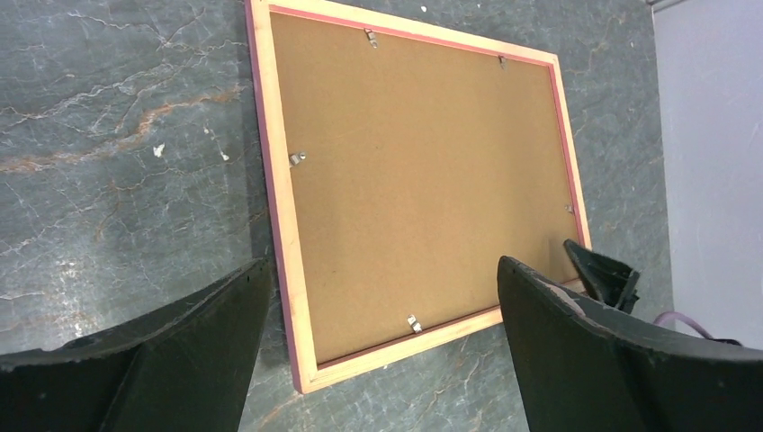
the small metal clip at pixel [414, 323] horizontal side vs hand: right
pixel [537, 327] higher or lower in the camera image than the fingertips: lower
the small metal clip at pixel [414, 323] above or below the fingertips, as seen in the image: below
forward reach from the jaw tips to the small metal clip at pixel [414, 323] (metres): 0.082
